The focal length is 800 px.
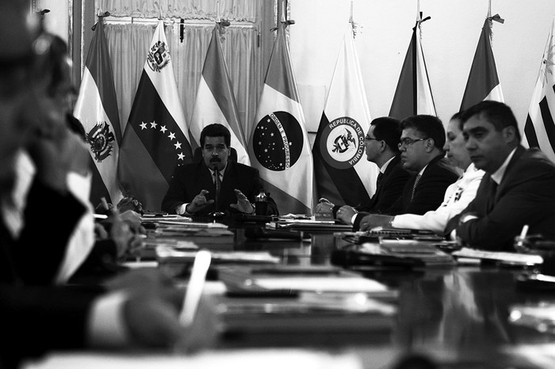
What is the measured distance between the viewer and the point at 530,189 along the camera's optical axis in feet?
11.8

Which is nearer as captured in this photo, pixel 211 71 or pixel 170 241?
pixel 170 241

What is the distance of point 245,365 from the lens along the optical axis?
94cm

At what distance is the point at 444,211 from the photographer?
4.73 metres

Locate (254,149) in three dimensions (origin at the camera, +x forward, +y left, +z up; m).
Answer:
(7.42, 0.21, 0.33)

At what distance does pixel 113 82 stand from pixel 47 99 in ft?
20.5

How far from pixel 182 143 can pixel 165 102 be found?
0.41m

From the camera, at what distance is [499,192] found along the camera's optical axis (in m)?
3.76

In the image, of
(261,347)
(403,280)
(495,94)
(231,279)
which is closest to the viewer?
(261,347)

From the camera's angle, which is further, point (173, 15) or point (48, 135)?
point (173, 15)

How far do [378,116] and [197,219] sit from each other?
11.0 feet

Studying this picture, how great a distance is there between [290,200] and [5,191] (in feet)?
21.3

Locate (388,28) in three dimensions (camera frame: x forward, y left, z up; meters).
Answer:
(7.82, -1.08, 1.52)

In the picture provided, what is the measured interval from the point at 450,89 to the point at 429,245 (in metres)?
5.33

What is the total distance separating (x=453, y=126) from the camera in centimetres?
515

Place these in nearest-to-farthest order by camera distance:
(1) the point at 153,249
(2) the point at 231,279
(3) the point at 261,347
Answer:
(3) the point at 261,347 → (2) the point at 231,279 → (1) the point at 153,249

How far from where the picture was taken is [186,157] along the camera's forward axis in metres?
7.26

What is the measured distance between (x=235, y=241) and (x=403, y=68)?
4583 millimetres

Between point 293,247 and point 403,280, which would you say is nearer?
point 403,280

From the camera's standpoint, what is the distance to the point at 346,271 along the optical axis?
197cm

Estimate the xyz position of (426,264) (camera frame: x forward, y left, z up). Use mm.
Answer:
(2443, -453, -245)

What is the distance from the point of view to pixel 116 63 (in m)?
7.52

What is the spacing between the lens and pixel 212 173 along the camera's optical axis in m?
6.61
